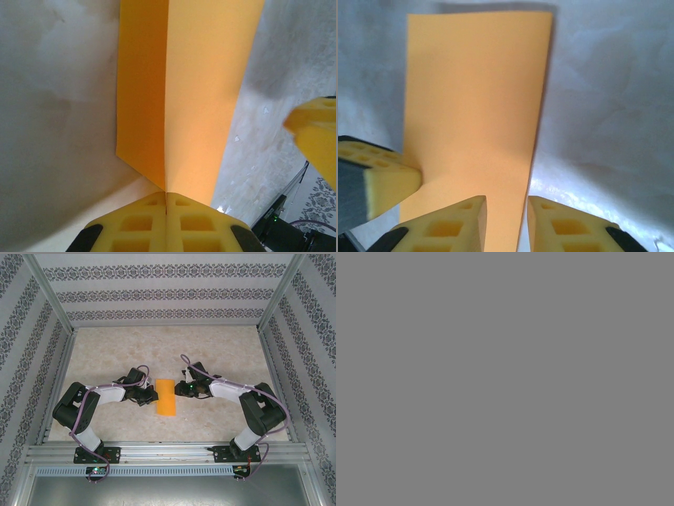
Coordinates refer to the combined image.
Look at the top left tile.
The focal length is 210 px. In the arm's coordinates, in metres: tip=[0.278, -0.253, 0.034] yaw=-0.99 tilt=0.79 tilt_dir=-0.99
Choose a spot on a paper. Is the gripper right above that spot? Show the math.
Paper: pixel (199, 78)
Spot straight below the gripper: (138, 182)
Gap right in the picture: about 0.037 m
Gap up in the picture: about 0.049 m
Picture right, in the arm's axes = (cos(yaw), sin(yaw)) = (cos(-0.99), sin(-0.99)) = (0.549, -0.836)
Picture up, in the arm's axes = (-sin(yaw), cos(yaw)) = (0.836, 0.549)
Move = gap right * picture right + gap up * picture up = 0.037 * (0.549, -0.836) + 0.049 * (0.836, 0.549) = (0.061, -0.004) m
Goal = tip + move = (0.278, -0.253) + (0.061, -0.004) = (0.339, -0.257) m
Distance to move = sqrt(0.061^2 + (-0.004)^2) = 0.061 m
Lined up (within 0.02 m)? 0.061 >= 0.02, so no
